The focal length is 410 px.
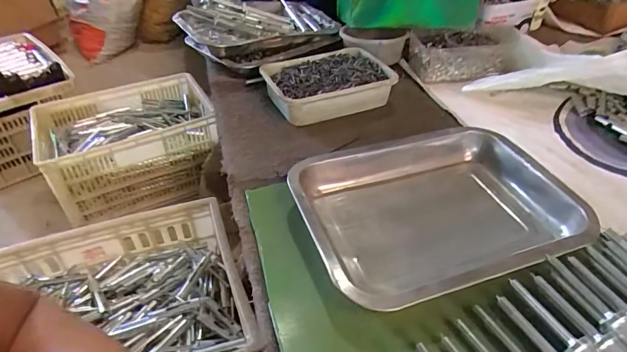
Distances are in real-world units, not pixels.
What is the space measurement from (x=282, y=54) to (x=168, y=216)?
390mm

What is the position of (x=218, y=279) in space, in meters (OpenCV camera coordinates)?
(-0.185, 0.200, 0.796)

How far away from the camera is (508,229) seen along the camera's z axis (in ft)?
1.325

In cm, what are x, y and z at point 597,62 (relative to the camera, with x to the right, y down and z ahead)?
(33.0, -13.2, 47.7)

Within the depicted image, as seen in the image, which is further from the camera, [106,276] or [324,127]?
[106,276]

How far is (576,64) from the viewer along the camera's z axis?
502 millimetres

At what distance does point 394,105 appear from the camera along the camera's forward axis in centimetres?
61.0

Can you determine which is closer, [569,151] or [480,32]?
[569,151]

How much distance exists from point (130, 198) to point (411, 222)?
3.121 feet

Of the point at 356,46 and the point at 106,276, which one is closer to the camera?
the point at 356,46

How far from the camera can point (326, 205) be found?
43.0 cm

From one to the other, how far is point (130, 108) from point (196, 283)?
2.280ft

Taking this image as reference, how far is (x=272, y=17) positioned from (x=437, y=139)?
42.5 centimetres

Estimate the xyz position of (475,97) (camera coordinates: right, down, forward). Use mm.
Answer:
(235, -113, 594)

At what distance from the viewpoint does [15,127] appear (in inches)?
45.91

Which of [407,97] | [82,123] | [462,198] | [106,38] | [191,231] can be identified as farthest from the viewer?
[106,38]

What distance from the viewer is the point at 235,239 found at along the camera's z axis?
1161mm

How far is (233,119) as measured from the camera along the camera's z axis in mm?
591

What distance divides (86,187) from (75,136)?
0.686 ft

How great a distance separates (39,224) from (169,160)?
446mm

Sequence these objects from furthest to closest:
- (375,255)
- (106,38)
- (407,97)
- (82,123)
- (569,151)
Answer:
(106,38), (82,123), (407,97), (569,151), (375,255)

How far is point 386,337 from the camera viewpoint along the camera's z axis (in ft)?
1.052

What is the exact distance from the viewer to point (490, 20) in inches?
27.40
